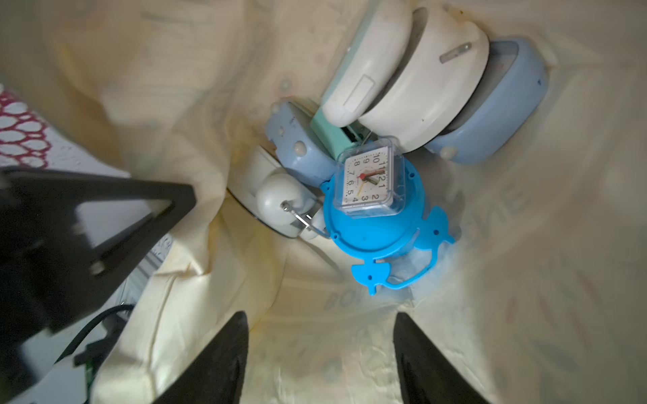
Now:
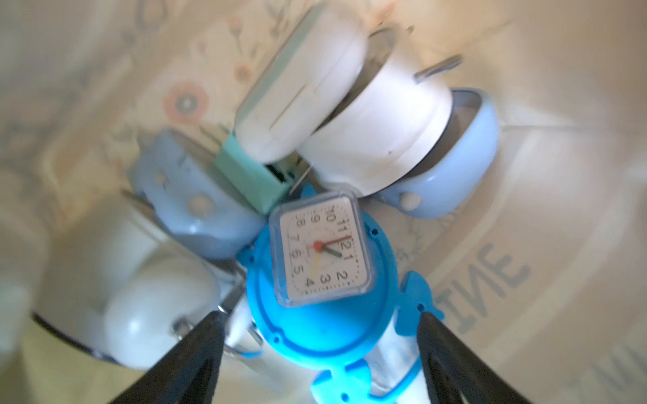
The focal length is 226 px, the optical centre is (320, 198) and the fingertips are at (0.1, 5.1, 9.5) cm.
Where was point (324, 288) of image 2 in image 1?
[363, 203]
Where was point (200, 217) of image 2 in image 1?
[299, 155]
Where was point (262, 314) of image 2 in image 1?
[330, 221]
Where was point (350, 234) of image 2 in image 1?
[385, 170]
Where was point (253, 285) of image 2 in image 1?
[327, 203]
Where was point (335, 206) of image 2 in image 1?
[380, 152]
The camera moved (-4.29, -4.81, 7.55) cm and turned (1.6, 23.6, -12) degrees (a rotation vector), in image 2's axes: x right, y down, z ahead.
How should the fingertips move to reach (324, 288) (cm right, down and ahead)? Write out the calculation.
Match in image 1: (363, 203)
Lens distortion: small
With the camera's turn undone = (363, 203) rotated by (-1.6, -23.6, 12) degrees = (267, 208)
Parallax in y = 208 - 288 = -80 px
Pixels from centre = 208 - 198 = 10 px
Depth = (focal length × move down - pixels from centre × move ahead) / parallax = (226 × (-4.81) - 10 × 7.55) / (-80) = (-1087.06 - 75.5) / (-80) = -1162.56 / (-80) = 14.5 cm
Right of the camera ≈ 0.2 cm
Down from the camera ≈ 5.4 cm
From the fingertips = (right, down, depth) - fingertips = (0.2, 5.4, 14.5) - (0.1, 5.1, 9.5) = (0.1, 0.3, 5.0) cm
Between the fingers? no
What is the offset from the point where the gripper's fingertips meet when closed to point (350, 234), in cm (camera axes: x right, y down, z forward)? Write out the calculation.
Match in image 1: (385, 170)
Lens distortion: small, but non-square pixels can throw off triangulation
Depth by eye ≈ 14.2 cm
Right of the camera ≈ 1.9 cm
Down from the camera ≈ 2.1 cm
From the fingertips = (right, down, depth) - fingertips = (1.9, 2.1, 14.2) - (0.1, 5.1, 9.5) = (1.8, -3.0, 4.7) cm
Between the fingers? no
